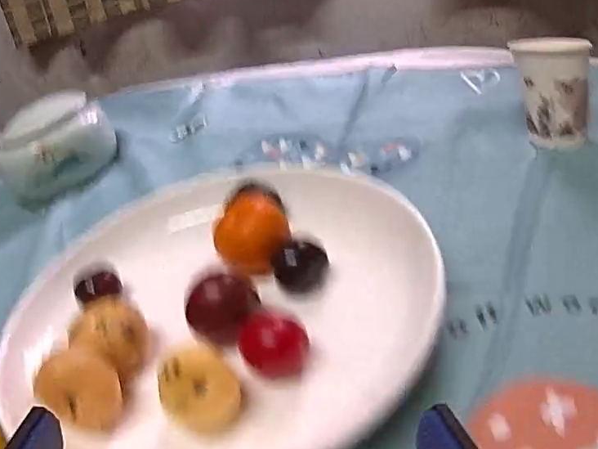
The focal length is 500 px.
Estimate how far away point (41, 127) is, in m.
0.47
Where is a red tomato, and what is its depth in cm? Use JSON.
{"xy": [274, 343], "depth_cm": 22.8}
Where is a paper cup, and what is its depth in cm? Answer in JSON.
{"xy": [551, 65], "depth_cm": 29.9}
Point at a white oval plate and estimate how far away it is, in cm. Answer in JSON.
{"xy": [373, 321], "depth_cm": 25.2}
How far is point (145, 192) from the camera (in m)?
0.45
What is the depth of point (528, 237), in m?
0.27
